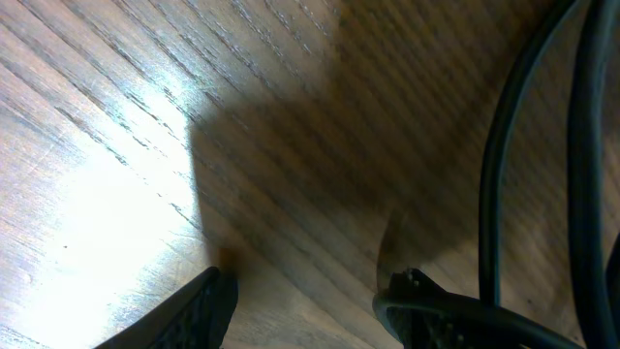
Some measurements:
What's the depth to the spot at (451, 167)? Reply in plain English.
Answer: Along the camera's viewing axis, the spot at (451, 167) is 9.0 cm out.
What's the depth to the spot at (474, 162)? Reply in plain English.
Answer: Along the camera's viewing axis, the spot at (474, 162) is 9.0 cm out.
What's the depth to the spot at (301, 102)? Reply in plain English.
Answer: Along the camera's viewing axis, the spot at (301, 102) is 7.9 cm out.
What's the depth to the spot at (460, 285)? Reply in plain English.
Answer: Along the camera's viewing axis, the spot at (460, 285) is 10.8 cm out.
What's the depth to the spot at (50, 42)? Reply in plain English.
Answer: Along the camera's viewing axis, the spot at (50, 42) is 6.8 cm out.
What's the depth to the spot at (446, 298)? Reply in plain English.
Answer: Along the camera's viewing axis, the spot at (446, 298) is 7.0 cm out.
